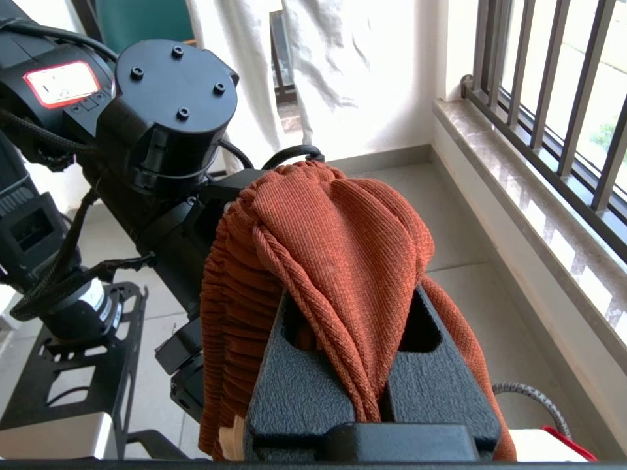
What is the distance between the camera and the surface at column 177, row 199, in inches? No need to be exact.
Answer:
10 in
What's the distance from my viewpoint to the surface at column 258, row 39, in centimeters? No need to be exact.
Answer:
81 cm
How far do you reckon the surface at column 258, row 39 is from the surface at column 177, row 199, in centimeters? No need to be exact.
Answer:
66 cm
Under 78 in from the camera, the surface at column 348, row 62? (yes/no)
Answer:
yes
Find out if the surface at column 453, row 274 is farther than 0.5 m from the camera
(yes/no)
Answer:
yes
